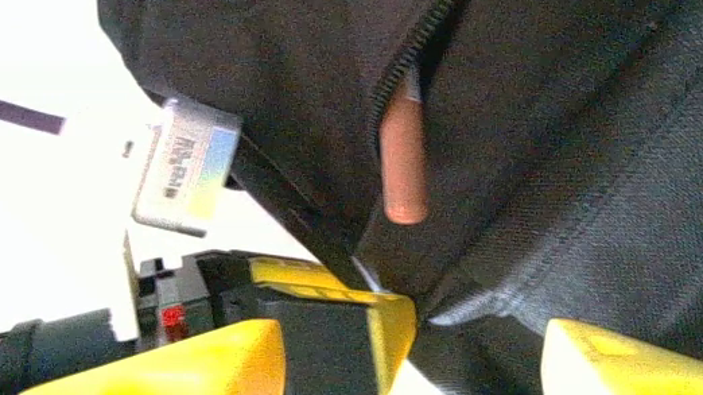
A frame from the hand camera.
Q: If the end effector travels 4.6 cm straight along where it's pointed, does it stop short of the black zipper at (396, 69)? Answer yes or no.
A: Yes.
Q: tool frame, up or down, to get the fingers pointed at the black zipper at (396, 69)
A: Up.
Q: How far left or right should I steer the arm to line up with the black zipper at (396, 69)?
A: Left by 0.5 cm.
